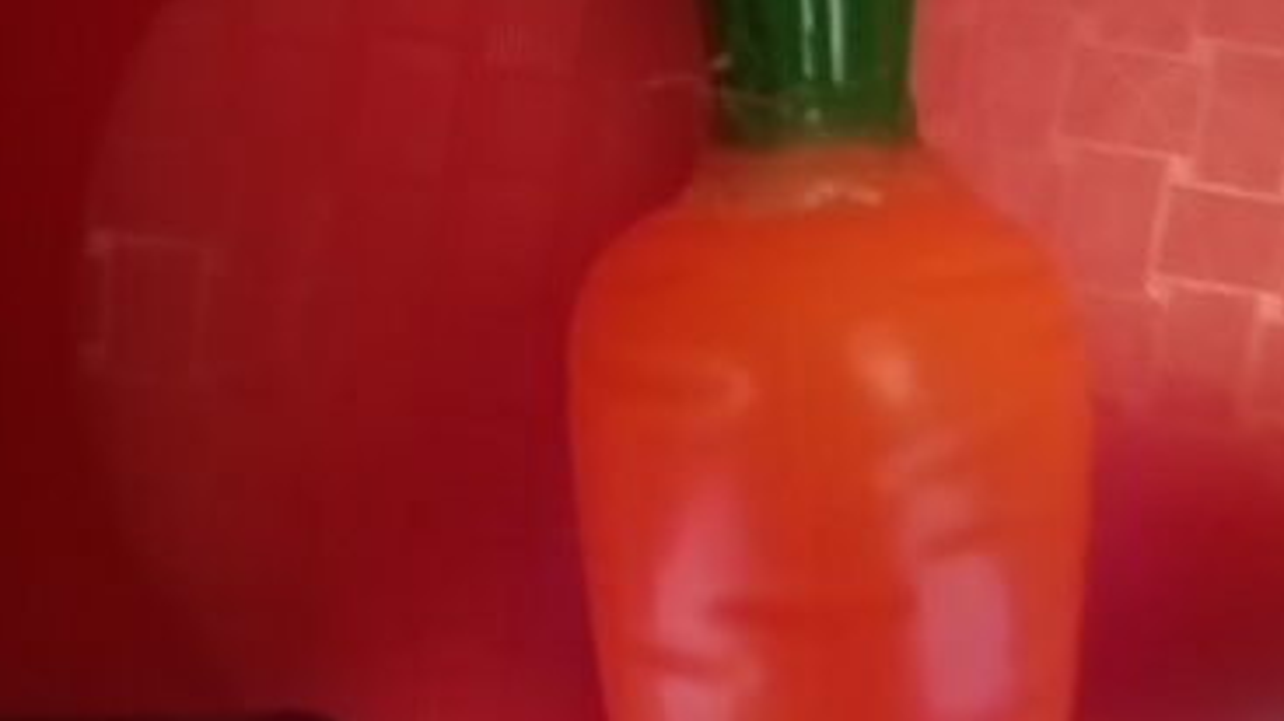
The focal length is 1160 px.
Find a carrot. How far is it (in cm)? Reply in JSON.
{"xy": [827, 358], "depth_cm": 5.3}
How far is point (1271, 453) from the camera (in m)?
0.08
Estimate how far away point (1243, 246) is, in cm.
8.1
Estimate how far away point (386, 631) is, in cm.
8.2
